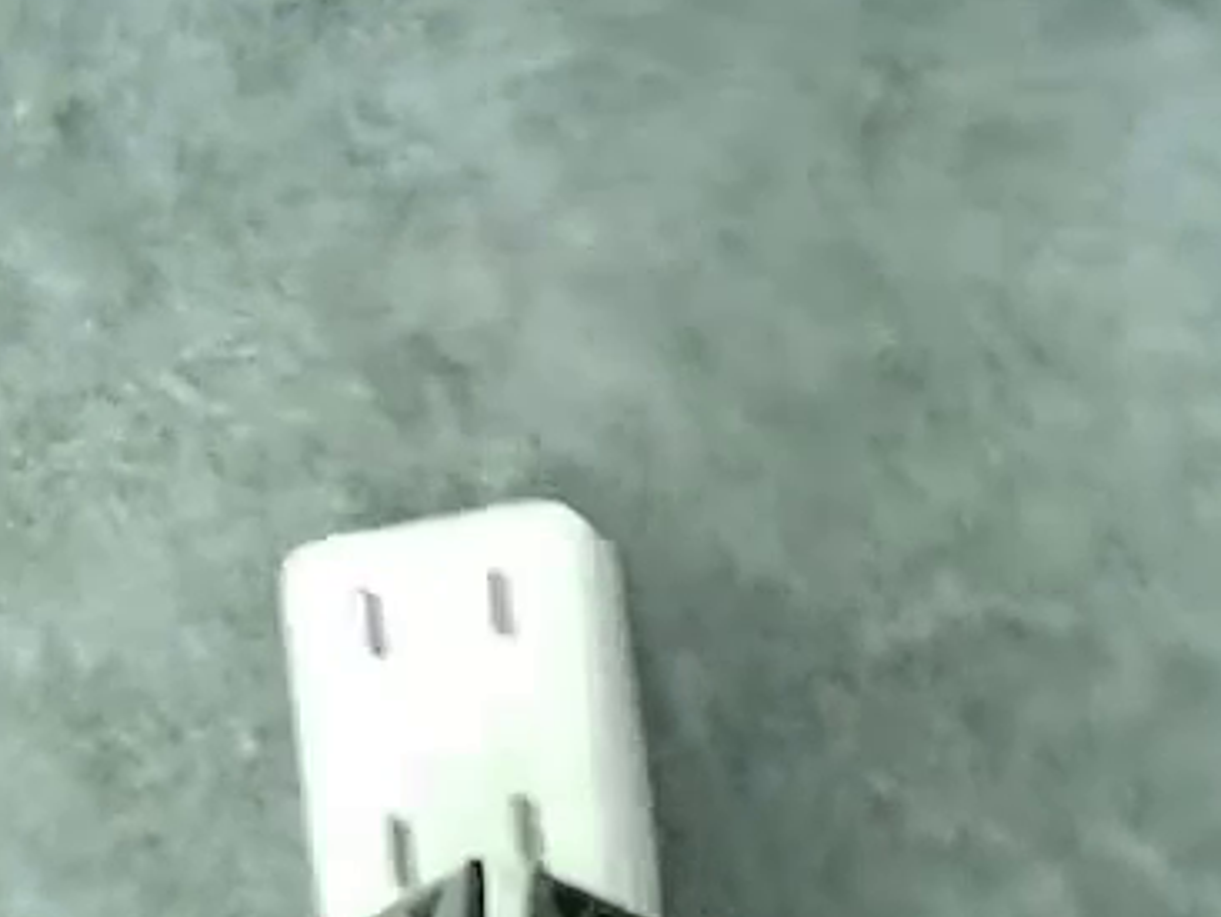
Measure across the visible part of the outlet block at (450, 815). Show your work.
True size ~ 3.0 cm
Endpoints: (309, 832), (647, 792)
Apparent size = sqrt((647 - 309)**2 + (832 - 792)**2) = 340 px
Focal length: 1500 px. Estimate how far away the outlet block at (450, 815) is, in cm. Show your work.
Depth = focal length * true size / apparent size = 1500 * 3.0 / 340 = 13.2 cm
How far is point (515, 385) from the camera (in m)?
0.166
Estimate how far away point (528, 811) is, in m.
0.131
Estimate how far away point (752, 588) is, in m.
0.163
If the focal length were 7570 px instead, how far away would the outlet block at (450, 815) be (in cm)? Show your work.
Depth = focal length * true size / apparent size = 7570 * 3.0 / 340 = 66.8 cm
